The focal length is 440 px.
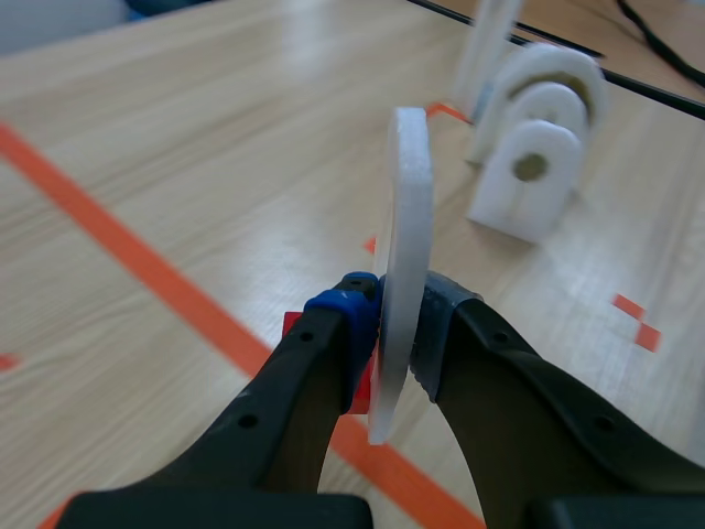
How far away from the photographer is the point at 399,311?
121mm

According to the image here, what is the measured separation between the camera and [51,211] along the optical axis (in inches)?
11.03

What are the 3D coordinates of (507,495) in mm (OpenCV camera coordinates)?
(36, 53, 103)

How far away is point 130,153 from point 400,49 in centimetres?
33.3

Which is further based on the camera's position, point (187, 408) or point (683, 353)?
point (683, 353)

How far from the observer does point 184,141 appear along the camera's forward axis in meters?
0.344

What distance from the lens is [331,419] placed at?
12.2 centimetres

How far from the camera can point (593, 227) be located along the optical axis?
34.0cm

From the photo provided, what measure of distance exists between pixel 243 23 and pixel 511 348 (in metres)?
0.524

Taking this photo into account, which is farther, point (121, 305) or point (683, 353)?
point (683, 353)

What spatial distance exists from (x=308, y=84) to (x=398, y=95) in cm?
9.0

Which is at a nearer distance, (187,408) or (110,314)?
(187,408)

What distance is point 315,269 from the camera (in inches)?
10.87

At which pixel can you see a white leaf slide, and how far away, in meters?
(404, 220), 0.109 meters

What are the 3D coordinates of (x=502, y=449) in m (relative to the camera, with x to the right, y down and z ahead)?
(0.035, 0.042, 0.104)

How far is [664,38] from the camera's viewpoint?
2.087ft

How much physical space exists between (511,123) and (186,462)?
289mm

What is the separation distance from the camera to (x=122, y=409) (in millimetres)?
206
